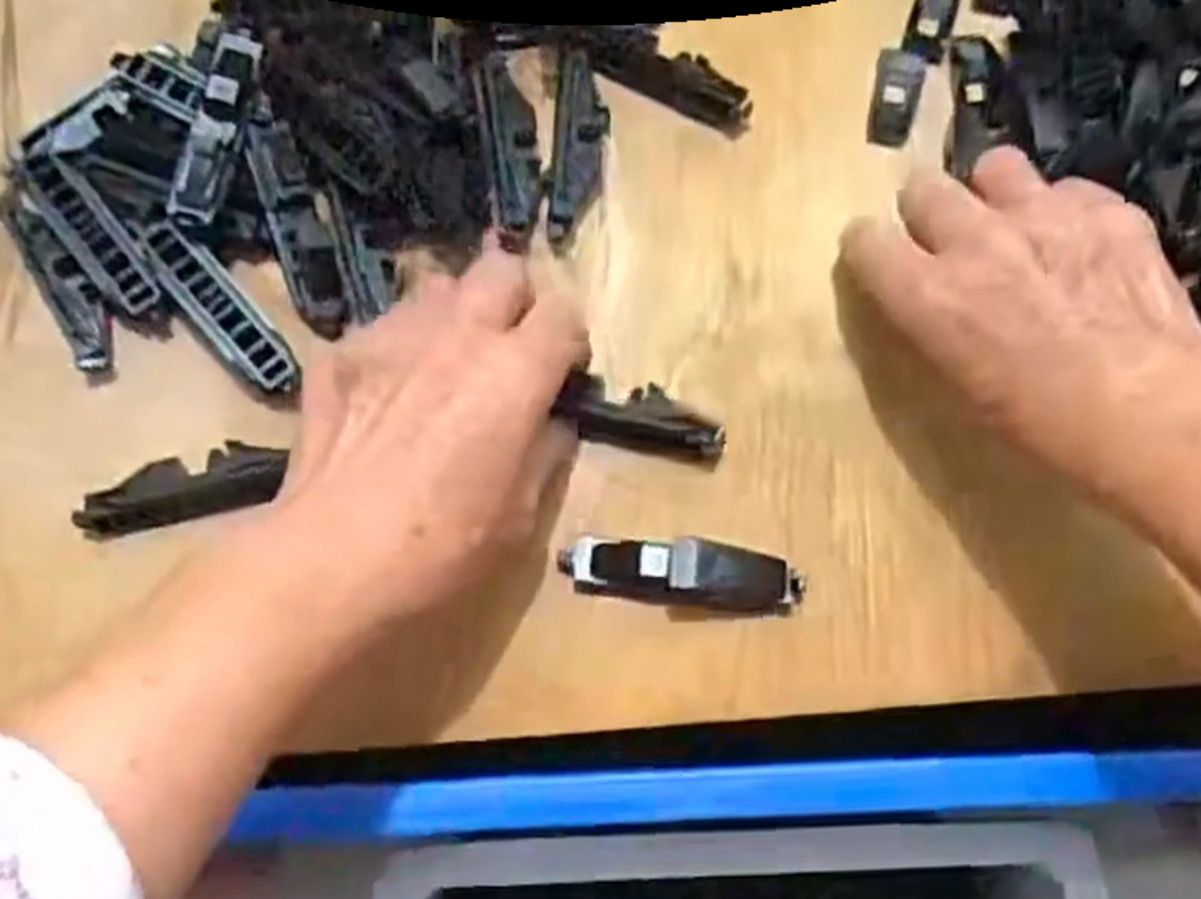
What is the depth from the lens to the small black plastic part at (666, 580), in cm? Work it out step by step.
Opposite edges: (556, 557), (805, 589)
True size across the line of sight ≈ 8.6 cm
Size in the image = √((805 − 556)² + (589 − 557)²) = 251 px
Focal length ≈ 1100 px
Distance from the camera = focal length × true size ÷ size in the image = 1100 × 8.6 ÷ 251 = 37.7 cm
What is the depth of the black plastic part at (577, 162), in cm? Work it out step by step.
Opposite edges: (580, 49), (565, 251)
True size across the line of sight ≈ 7.9 cm
Size in the image = √((580 − 565)² + (251 − 49)²) = 203 px
Distance from the camera = focal length × true size ÷ size in the image = 1100 × 7.9 ÷ 203 = 42.8 cm
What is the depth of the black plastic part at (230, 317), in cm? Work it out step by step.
Opposite edges: (149, 225), (290, 393)
True size across the line of sight ≈ 8.0 cm
Size in the image = √((290 − 149)² + (393 − 225)²) = 219 px
Distance from the camera = focal length × true size ÷ size in the image = 1100 × 8.0 ÷ 219 = 40.2 cm
